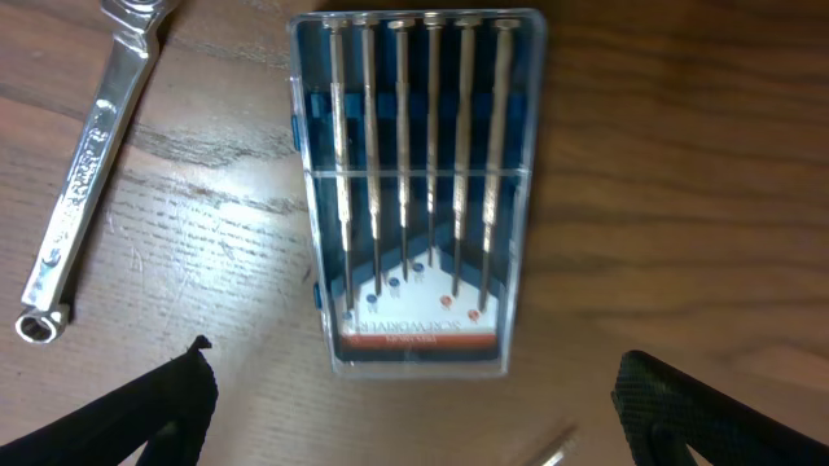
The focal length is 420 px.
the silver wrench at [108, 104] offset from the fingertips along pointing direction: 7.0 centimeters
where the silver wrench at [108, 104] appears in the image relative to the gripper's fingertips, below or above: above
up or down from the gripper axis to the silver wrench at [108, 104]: up
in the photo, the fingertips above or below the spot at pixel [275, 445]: above
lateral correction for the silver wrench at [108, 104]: left
